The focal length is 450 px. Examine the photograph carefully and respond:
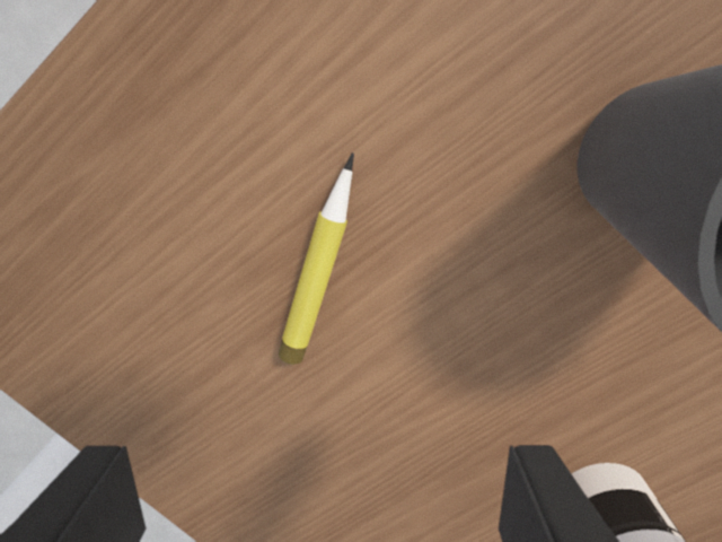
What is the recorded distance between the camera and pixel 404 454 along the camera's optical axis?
21.9 cm

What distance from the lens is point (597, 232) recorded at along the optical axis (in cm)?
17.4

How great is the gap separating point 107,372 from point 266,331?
0.08 metres

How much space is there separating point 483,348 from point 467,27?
0.12 metres

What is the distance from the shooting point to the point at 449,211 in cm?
17.3

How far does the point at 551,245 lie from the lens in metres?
0.18

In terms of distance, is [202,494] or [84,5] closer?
[202,494]

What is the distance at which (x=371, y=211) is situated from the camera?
0.17 meters

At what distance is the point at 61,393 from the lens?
210 mm

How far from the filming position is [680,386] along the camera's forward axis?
0.20 m

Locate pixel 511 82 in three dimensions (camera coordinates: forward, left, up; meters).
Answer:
(0.155, -0.052, 0.065)

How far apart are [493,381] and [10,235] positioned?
0.21m

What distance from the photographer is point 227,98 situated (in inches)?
6.28

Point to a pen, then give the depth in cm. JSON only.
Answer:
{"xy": [316, 270], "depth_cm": 17.1}

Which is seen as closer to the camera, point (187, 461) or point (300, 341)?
point (300, 341)

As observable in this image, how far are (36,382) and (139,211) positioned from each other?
0.10 metres

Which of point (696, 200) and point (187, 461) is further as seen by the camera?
point (187, 461)

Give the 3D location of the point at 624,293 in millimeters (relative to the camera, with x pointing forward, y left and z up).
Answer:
(184, -107, -9)
